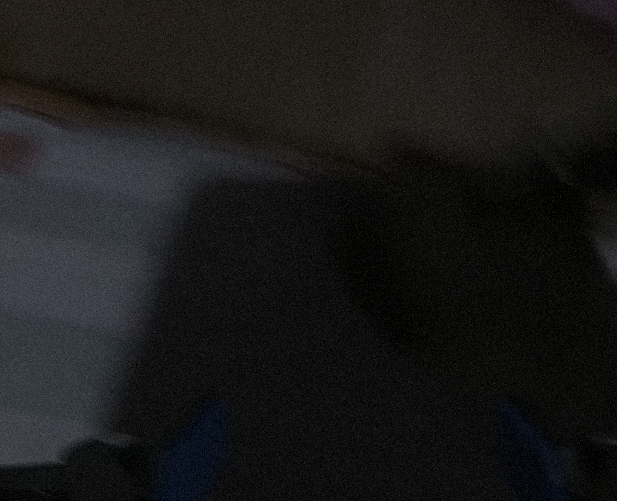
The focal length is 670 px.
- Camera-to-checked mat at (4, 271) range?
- roughly 0.312 m
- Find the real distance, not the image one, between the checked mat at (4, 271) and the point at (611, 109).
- roughly 0.542 m
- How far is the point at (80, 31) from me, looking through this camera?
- roughly 0.534 m
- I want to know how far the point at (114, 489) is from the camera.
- roughly 0.087 m
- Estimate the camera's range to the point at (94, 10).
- roughly 0.525 m
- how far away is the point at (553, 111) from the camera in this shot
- roughly 0.587 m
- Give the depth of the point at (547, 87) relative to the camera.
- roughly 0.575 m
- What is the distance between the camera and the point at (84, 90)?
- roughly 0.553 m
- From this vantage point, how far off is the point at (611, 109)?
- roughly 0.588 m
